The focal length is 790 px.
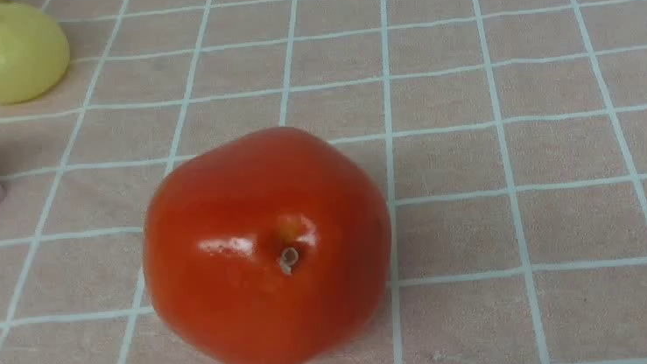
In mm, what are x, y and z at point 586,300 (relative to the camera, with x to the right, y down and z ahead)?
(89, 40, 264)

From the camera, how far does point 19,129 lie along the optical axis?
0.386 metres

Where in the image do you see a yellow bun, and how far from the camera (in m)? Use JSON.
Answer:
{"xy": [7, 52], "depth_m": 0.380}

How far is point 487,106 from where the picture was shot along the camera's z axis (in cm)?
33.9

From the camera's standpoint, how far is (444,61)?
1.201 ft

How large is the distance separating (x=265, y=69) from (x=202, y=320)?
179 mm

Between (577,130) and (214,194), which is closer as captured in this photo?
(214,194)

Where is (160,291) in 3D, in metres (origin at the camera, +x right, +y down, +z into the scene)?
(-0.048, 0.032, 0.240)

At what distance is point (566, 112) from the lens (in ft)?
1.075

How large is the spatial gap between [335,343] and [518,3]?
21.8cm

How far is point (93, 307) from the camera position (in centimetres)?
30.3

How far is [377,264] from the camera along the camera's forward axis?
0.244 m

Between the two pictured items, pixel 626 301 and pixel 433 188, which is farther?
pixel 433 188

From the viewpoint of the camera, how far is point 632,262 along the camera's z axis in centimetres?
27.0

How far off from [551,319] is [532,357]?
0.016 meters

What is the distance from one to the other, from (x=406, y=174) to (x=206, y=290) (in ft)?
0.385

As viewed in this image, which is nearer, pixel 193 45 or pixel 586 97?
pixel 586 97

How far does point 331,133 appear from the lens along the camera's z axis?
34.6 cm
